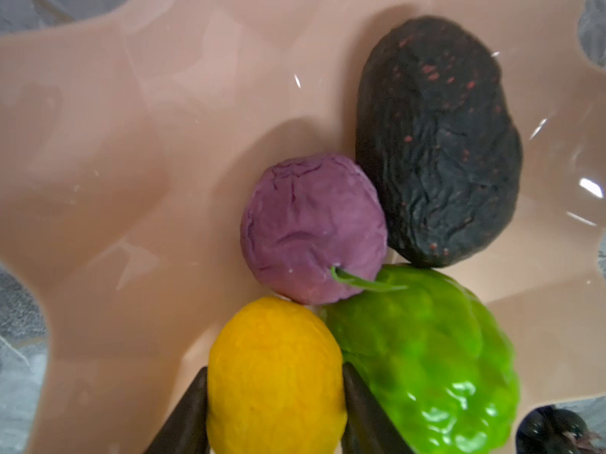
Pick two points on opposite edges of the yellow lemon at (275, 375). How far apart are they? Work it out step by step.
Real span ≈ 4.3 cm
Endpoints: (208, 375), (341, 375)
Span in pixels = 341 − 208 = 133 px
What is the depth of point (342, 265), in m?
0.083
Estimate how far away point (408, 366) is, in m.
0.085
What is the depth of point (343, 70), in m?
0.104
